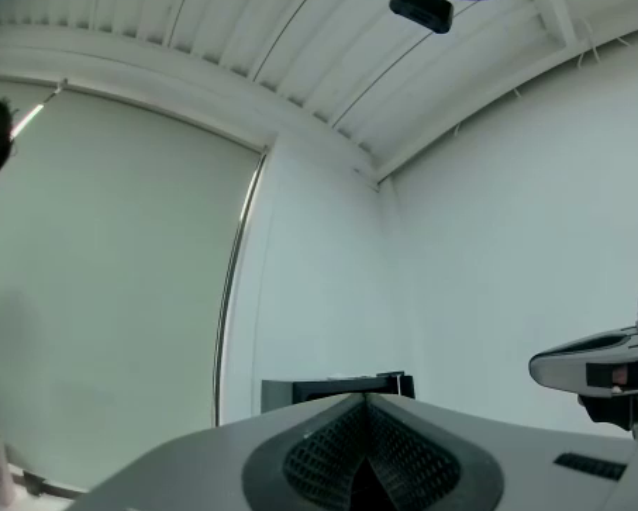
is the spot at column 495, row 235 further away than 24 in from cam Yes
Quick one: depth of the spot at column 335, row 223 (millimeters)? 1601
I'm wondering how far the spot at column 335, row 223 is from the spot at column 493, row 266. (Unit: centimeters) 113.7
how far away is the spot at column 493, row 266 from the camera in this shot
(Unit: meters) 1.051
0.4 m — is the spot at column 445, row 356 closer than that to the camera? No
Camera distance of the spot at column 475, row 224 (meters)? 1.259
